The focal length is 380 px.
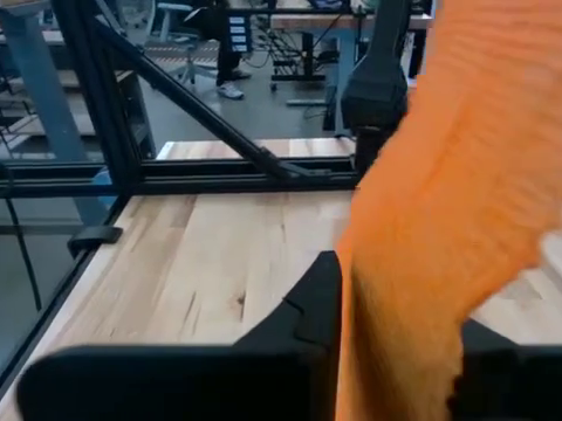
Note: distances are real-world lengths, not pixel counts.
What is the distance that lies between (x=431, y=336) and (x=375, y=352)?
2.7cm

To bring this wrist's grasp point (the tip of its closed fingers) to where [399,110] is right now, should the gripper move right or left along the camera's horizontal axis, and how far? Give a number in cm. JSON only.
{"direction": "right", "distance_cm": 13.1}

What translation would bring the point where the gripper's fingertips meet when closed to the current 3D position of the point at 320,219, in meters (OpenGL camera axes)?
(0.034, 0.006, -0.397)

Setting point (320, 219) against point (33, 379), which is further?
point (320, 219)

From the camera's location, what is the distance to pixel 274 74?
3445mm

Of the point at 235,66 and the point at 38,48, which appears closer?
the point at 38,48

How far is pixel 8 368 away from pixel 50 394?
1.307ft

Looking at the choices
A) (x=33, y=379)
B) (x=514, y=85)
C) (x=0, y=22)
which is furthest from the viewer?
(x=0, y=22)

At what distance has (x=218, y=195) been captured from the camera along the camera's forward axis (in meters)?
0.56

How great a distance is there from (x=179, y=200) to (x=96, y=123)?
146mm

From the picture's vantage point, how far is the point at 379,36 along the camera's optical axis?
0.47 m

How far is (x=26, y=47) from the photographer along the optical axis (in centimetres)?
106.3

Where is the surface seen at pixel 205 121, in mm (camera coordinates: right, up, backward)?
(-99, 119, -511)

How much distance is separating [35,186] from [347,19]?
5.391 ft

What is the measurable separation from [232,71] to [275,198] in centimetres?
323.7

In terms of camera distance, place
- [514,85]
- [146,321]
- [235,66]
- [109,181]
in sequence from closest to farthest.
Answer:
1. [514,85]
2. [146,321]
3. [109,181]
4. [235,66]

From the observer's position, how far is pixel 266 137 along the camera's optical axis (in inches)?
103.40

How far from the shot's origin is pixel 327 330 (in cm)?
6.2

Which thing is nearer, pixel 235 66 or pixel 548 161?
pixel 548 161

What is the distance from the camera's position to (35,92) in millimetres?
1129

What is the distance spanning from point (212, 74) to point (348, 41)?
1889 millimetres

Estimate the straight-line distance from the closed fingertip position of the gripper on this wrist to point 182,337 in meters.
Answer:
0.30

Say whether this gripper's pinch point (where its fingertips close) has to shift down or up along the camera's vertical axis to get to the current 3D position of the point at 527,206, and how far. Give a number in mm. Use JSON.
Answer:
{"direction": "up", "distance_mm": 18}

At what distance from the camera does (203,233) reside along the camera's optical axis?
19.47 inches

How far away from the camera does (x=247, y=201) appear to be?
1.802 ft

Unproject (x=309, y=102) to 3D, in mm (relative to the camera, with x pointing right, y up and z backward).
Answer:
(241, 893, -3095)

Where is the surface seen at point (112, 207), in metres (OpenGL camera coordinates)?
(-0.236, 0.004, -0.553)
